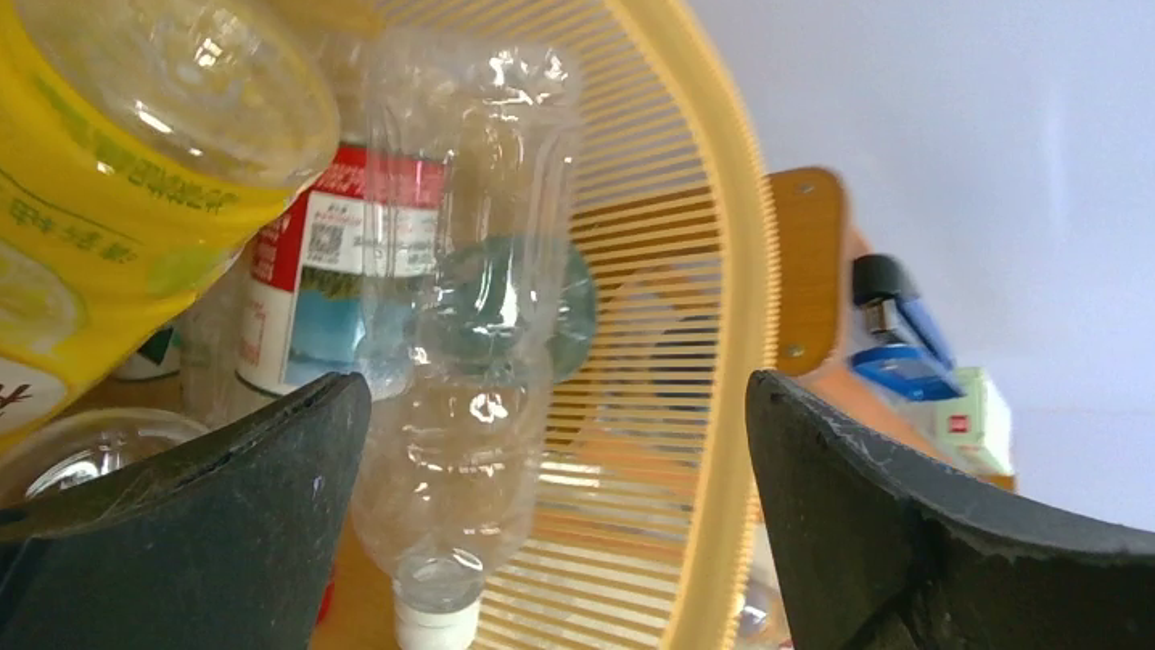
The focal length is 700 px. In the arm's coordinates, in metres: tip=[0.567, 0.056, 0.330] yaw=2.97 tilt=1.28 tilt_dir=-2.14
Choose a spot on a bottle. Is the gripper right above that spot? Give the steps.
Bottle: pixel (121, 135)
Spot straight below the gripper: (214, 404)
Offset right in the image ≈ -0.073 m
Offset up in the image ≈ 0.043 m
Image right, in the arm's axes = (cos(yaw), sin(yaw)) = (cos(2.97), sin(2.97)) = (-0.985, 0.171)
Image up, in the arm's axes = (-sin(yaw), cos(yaw)) = (-0.171, -0.985)
Move = offset right × image right + offset up × image up = -0.073 × (-0.985, 0.171) + 0.043 × (-0.171, -0.985) = (0.065, -0.055) m
Goal = tip + move = (0.567, 0.056) + (0.065, -0.055) = (0.632, 0.001) m
Length of the move = √(0.065² + (-0.055)²) = 0.085 m
Lined up (within 0.02 m)? 0.085 ≥ 0.02, so no
